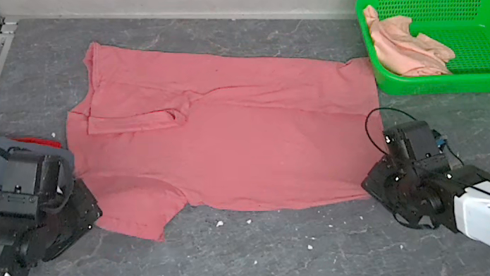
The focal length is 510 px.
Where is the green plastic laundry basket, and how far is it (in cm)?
(419, 41), 113.3 cm
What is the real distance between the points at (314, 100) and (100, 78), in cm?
45.7
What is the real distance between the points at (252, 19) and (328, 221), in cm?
51.1
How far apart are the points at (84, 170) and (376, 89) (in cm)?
61.5
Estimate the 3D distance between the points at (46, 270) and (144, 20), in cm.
59.3
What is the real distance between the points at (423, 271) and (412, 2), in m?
0.587
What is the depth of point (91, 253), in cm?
87.9
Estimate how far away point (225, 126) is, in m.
1.038
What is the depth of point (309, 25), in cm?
121.9
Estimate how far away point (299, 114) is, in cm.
106.3
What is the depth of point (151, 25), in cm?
121.7
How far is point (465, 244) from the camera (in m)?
0.884
